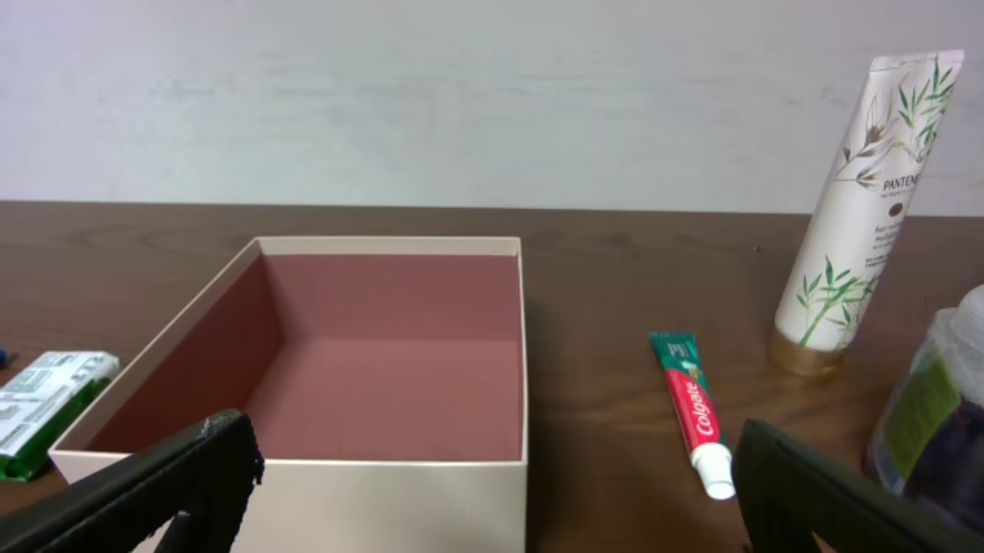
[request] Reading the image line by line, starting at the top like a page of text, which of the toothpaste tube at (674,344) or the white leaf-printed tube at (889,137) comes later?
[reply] The toothpaste tube.
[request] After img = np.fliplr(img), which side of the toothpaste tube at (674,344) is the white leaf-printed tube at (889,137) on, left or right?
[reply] Left.
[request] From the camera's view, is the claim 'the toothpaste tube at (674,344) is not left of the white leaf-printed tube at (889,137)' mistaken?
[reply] Yes.
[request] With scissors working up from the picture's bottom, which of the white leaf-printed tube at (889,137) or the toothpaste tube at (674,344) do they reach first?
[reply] The toothpaste tube.
